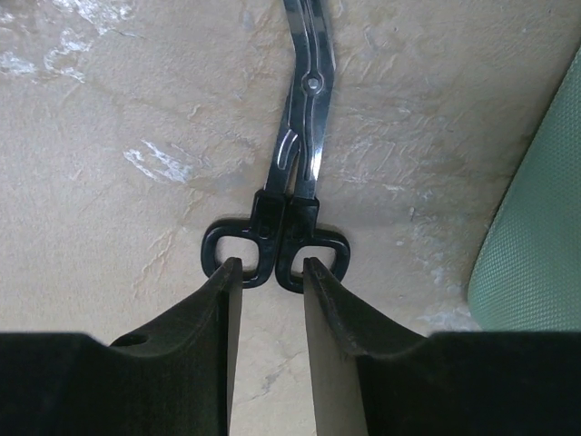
Q1. How far from the camera would you say point <113, 193> is?
1) 15 centimetres
2) 28 centimetres
A1. 1) 15 centimetres

Q2. How far from the camera would you say point <39, 148> is?
1) 27 centimetres
2) 14 centimetres
A2. 2) 14 centimetres

Q3. How far from the camera would you say point <232, 271> is?
1) 26 centimetres
2) 13 centimetres
A3. 2) 13 centimetres

